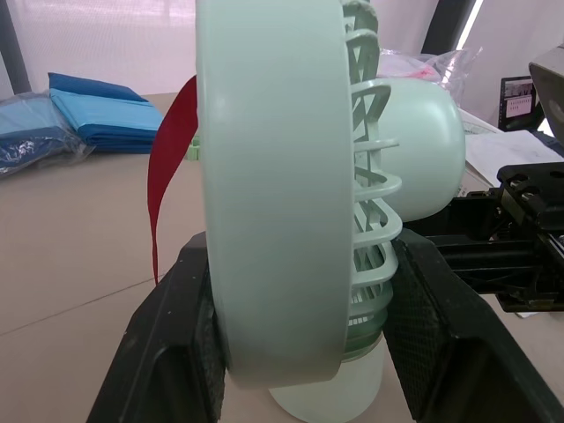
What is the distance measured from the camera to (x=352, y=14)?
0.070 m

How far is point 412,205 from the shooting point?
11.5 cm

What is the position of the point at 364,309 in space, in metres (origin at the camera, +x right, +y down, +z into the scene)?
(0.017, 0.020, 0.070)

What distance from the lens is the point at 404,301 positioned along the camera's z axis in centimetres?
7.0

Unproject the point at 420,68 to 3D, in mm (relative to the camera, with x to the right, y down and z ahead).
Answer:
(250, -258, 625)

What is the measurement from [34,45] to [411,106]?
0.639 meters

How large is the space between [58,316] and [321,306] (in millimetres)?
242

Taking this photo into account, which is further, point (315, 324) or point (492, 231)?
point (492, 231)

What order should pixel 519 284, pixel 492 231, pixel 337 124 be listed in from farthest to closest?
1. pixel 492 231
2. pixel 519 284
3. pixel 337 124

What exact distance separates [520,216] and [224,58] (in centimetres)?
12.8

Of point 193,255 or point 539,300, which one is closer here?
point 193,255

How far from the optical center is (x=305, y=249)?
0.191ft

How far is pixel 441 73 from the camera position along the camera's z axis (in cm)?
64.9

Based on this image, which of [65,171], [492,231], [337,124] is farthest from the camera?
[65,171]

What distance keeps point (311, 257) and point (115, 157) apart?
412mm

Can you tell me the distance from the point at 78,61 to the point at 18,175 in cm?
32.1

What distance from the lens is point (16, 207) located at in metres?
0.313

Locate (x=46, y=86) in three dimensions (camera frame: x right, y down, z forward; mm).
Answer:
(-389, -205, 569)

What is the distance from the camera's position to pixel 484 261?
12.2 centimetres

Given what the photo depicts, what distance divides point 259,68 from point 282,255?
3.1cm

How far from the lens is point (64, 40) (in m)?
0.554

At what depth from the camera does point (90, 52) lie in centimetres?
58.3

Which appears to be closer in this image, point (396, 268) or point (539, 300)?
point (396, 268)
